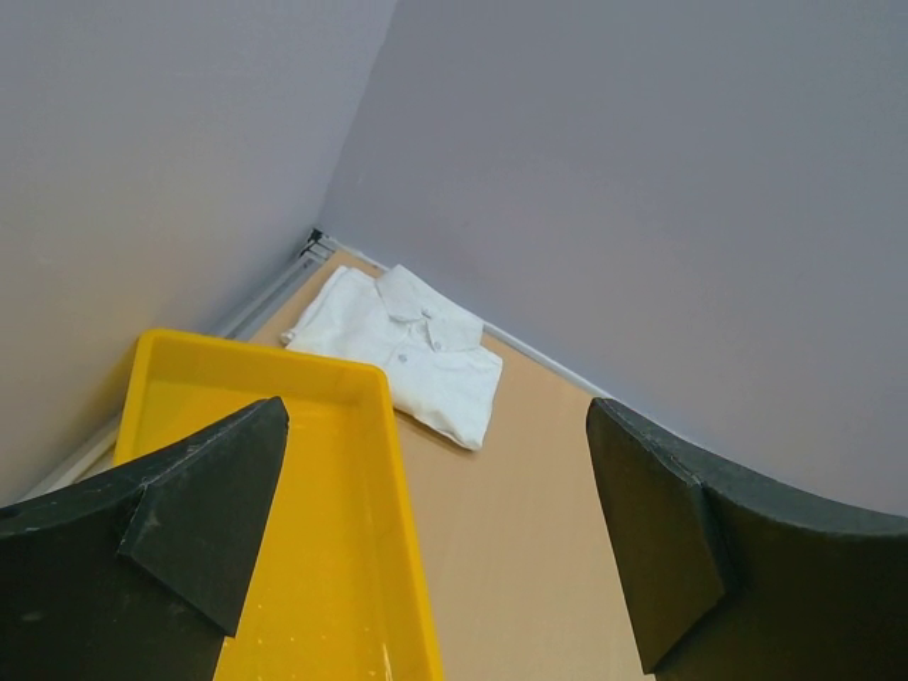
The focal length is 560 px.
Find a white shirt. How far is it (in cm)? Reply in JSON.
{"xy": [389, 322], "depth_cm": 73.6}
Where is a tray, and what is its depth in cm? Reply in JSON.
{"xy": [335, 610], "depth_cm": 46.8}
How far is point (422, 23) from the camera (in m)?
0.688
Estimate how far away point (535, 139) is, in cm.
73.5
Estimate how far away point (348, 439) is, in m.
0.597
